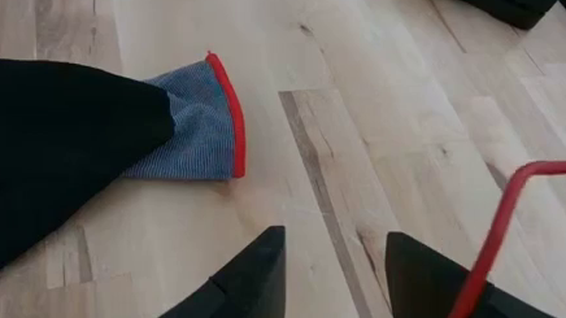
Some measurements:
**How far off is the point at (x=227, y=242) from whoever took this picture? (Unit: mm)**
208 mm

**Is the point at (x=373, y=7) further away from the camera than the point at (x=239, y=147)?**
Yes

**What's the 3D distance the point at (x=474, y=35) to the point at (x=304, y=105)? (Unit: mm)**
196 mm

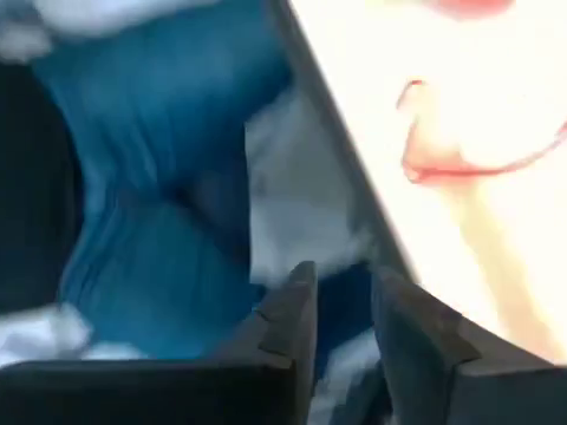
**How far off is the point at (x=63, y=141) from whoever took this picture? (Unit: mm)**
546 mm

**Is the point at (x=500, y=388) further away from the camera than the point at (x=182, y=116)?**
No

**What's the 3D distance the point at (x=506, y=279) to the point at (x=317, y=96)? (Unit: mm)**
165 mm

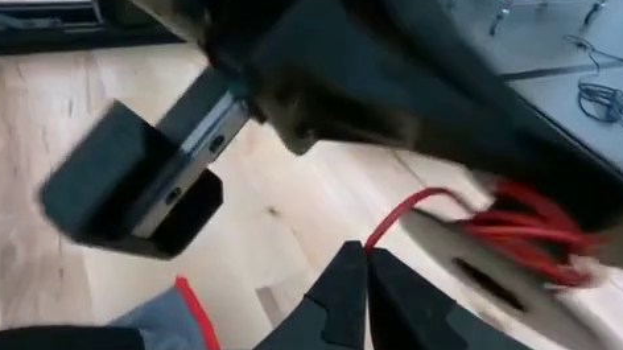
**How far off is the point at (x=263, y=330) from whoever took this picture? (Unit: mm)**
252 mm

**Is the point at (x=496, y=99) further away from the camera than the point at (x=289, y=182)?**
No

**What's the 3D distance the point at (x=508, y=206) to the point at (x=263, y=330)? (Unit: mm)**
177 mm

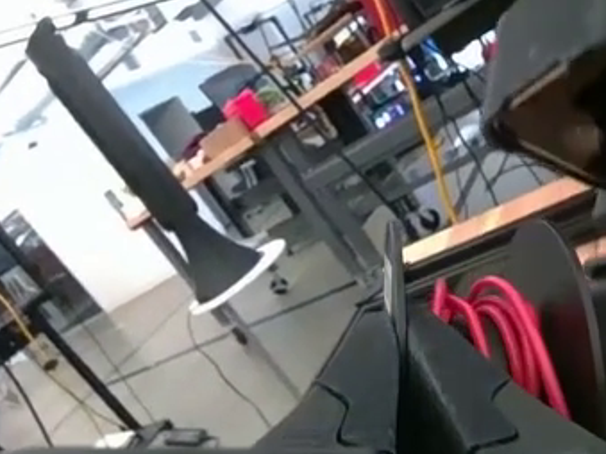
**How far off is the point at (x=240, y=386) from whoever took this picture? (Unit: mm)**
2906 mm

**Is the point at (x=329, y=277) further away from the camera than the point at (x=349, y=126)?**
Yes

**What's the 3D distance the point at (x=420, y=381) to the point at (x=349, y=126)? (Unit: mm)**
2830 mm

